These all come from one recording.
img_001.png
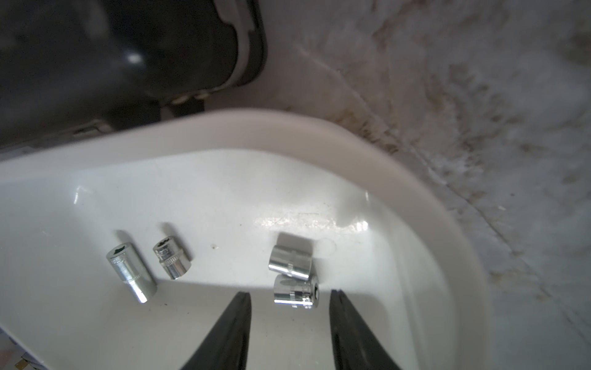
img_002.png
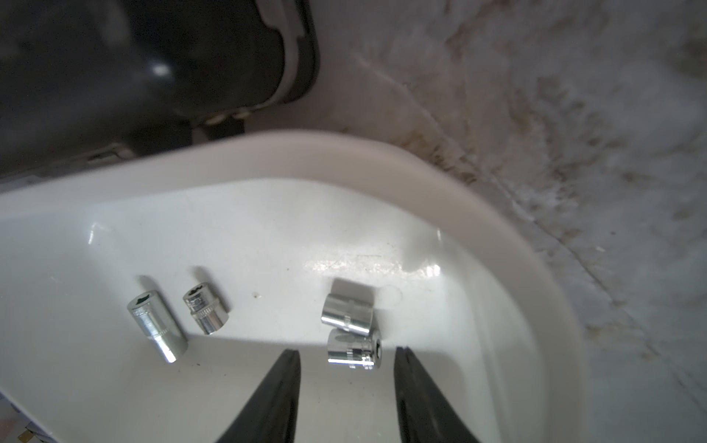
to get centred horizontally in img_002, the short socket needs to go right.
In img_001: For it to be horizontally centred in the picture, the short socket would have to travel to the right.
